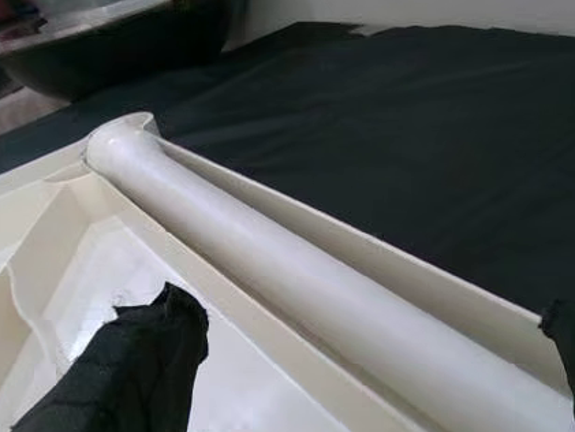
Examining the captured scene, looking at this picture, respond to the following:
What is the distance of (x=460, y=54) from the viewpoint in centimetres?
49.0

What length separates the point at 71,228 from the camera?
310 mm

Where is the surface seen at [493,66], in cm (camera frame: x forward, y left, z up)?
(44.1, -16.6, 12.1)

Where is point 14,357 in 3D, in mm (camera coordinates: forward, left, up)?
(231, 109, -57)

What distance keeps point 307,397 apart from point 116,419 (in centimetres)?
10.9

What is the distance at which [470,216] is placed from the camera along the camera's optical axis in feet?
0.883

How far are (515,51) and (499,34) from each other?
5.6cm

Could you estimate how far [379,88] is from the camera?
0.470m

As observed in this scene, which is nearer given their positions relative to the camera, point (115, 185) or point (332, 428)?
point (332, 428)

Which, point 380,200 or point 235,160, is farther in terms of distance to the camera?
point 235,160

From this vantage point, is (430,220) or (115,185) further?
(115,185)

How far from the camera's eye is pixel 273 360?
0.613 feet

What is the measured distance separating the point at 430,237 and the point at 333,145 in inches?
5.75

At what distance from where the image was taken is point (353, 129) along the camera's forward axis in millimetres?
409

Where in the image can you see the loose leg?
(340,317)

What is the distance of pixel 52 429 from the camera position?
0.062 m

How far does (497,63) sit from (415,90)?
0.241ft

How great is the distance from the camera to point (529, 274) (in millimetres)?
219
